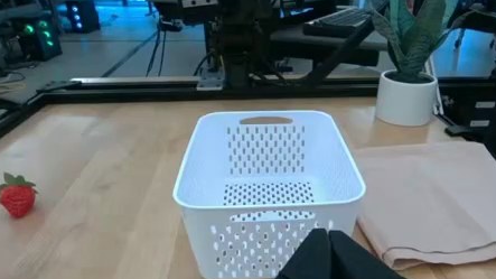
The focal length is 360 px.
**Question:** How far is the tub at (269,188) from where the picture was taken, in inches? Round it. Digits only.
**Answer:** 17

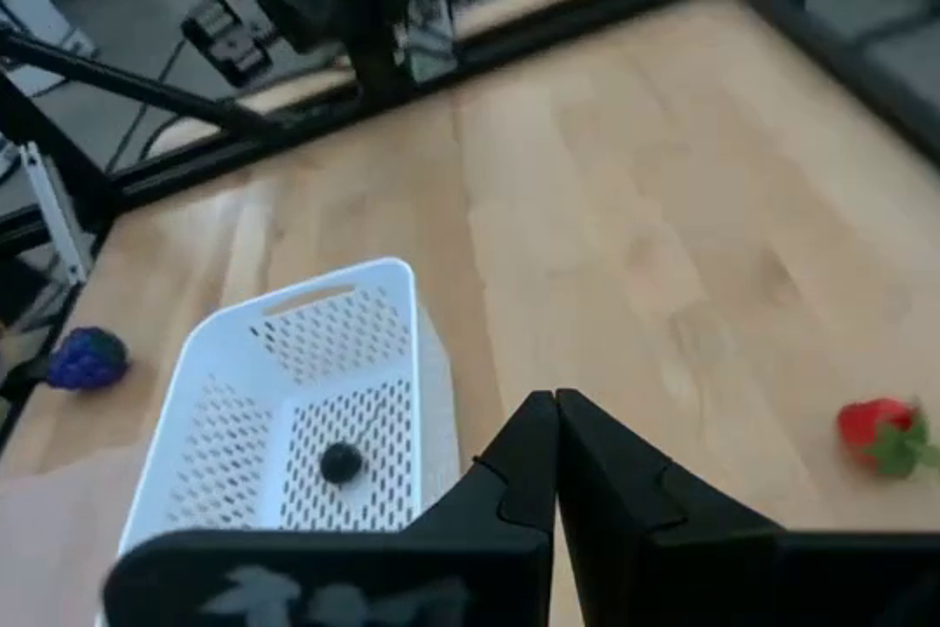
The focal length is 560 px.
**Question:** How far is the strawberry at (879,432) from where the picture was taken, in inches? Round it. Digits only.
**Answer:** 10

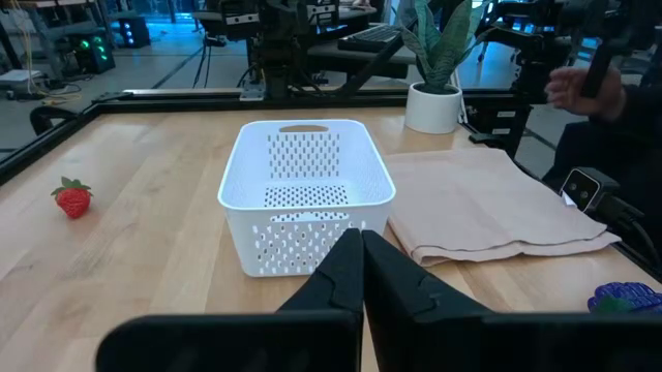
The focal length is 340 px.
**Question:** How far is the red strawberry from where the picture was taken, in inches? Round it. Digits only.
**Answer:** 14

